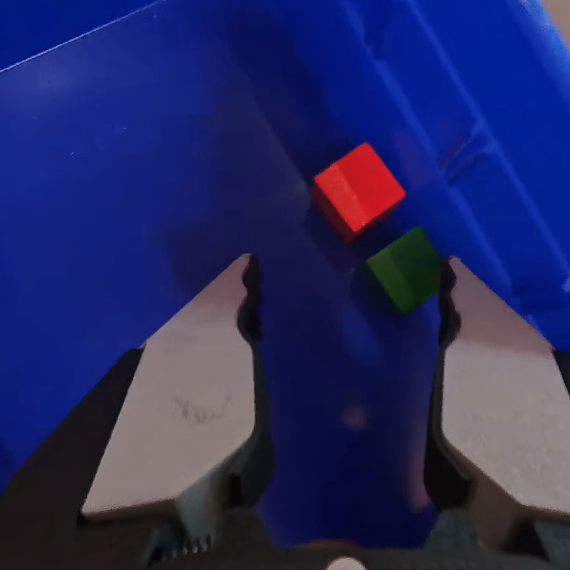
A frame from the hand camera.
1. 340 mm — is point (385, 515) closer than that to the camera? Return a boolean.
true
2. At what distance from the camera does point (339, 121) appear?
179 mm
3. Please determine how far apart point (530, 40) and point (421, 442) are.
145 mm
